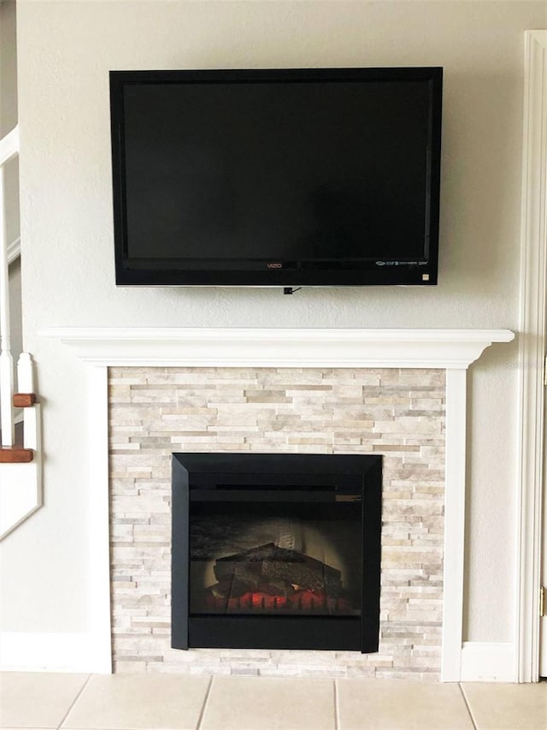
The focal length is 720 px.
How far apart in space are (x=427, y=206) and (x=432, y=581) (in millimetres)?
1162

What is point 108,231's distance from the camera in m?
2.27

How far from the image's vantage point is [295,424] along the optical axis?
2271mm

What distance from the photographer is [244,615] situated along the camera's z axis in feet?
7.63

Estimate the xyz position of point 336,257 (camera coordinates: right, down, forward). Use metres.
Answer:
(0.18, -0.31, 2.10)

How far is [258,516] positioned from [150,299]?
2.55 feet

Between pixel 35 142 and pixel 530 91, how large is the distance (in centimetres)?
152

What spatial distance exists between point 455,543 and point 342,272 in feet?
3.04

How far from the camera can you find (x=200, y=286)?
2.14m

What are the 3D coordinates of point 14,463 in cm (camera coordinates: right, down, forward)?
(-84, 32, 231)

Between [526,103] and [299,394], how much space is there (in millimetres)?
1116

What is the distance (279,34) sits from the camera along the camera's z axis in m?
2.17

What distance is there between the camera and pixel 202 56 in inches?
86.0

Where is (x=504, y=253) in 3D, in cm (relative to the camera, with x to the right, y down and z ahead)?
(71, -34, 222)

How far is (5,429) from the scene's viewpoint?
7.72ft

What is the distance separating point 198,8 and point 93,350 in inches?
42.8

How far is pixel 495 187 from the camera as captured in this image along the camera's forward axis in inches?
86.4

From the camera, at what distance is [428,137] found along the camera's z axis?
2.04 m
